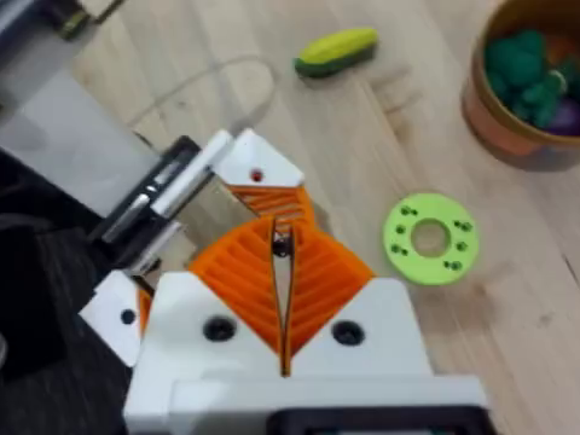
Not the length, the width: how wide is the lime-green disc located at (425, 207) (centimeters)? About 9 centimeters
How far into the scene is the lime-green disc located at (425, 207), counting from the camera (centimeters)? About 42 centimeters
